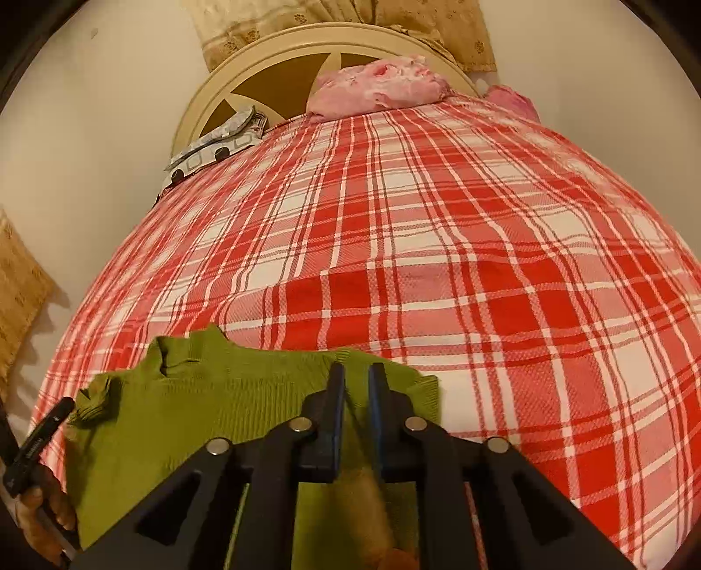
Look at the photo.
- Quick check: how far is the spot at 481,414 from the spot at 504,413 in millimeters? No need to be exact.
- 15 mm
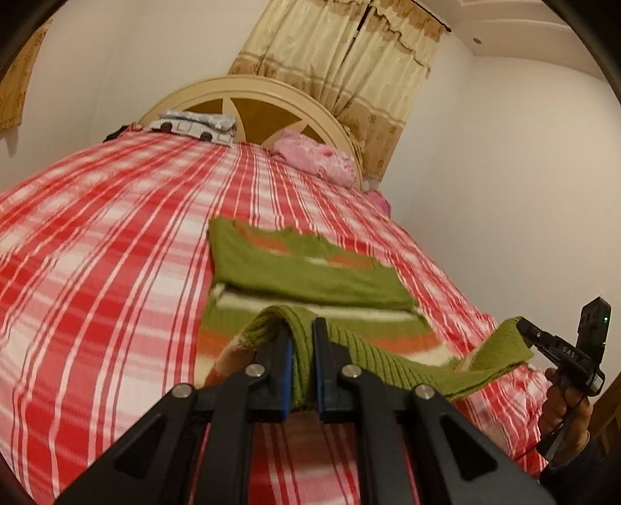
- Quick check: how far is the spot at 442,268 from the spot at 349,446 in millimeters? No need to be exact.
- 1865 mm
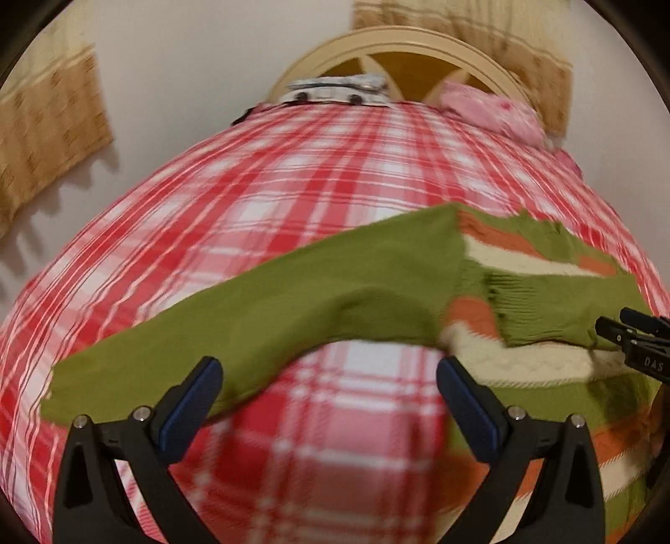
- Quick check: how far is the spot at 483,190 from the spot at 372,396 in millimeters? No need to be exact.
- 384 mm
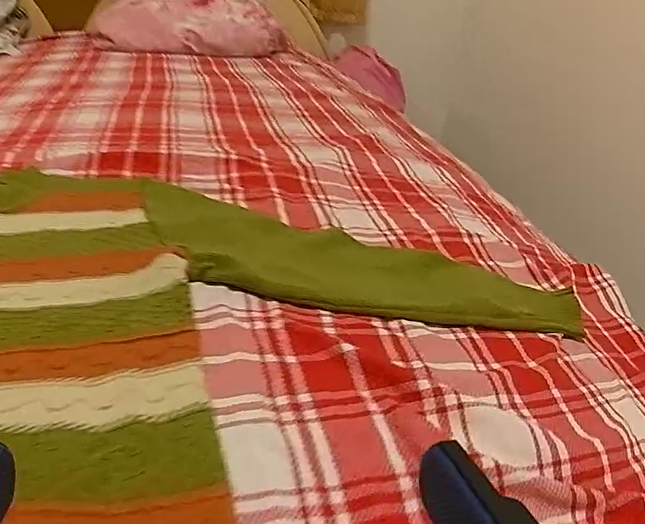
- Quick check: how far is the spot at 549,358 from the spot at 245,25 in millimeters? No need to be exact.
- 1245 mm
